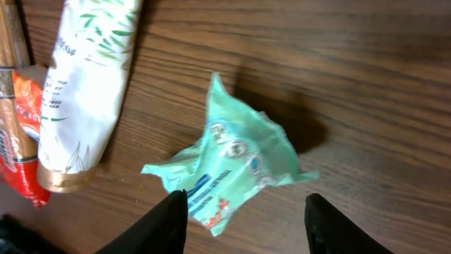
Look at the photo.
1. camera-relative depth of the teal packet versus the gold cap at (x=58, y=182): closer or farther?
closer
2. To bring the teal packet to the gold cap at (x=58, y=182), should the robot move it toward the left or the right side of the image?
left
